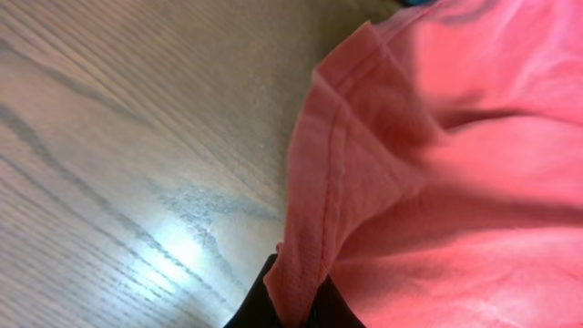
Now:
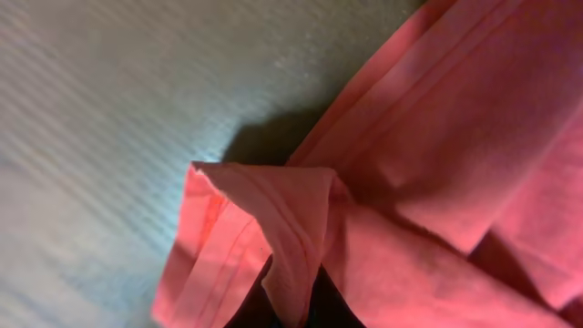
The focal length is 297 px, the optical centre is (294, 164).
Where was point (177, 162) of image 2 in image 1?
[254, 117]
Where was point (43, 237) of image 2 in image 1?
[152, 170]
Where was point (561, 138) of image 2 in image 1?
[447, 102]
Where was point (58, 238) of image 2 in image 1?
[164, 170]
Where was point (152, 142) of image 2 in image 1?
[240, 105]
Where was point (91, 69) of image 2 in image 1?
[207, 62]
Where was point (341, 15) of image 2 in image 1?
[344, 44]
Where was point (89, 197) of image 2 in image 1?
[192, 140]
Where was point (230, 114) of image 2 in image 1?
[288, 90]
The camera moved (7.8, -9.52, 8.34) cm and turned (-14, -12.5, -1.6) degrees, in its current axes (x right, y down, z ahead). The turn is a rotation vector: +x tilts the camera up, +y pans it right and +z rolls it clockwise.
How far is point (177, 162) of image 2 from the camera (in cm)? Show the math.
In image 1: (254, 117)
Lens distortion: small
With the camera's turn undone = (254, 117) rotated by (14, 12.5, 1.6) degrees = (321, 38)
Disparity in x = 321 - 177 = 144 px
Pixels from centre = 321 - 294 = 27 px
Depth = (focal length · move right - pixels from centre · move ahead) / disparity = (297 · 7.8 - 27 · 8.34) / 144 = (2316.6 - 225.18) / 144 = 2091.42 / 144 = 14.5 cm
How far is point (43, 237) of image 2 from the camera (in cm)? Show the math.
In image 1: (152, 170)
Lens distortion: small
With the camera's turn undone = (152, 170) rotated by (14, 12.5, 1.6) degrees = (224, 95)
Disparity in x = 224 - 43 = 181 px
Pixels from centre = 224 - 294 = -70 px
Depth = (focal length · move right - pixels from centre · move ahead) / disparity = (297 · 7.8 - (-70) · 8.34) / 181 = (2316.6 - (-583.8)) / 181 = 2900.4 / 181 = 16.0 cm
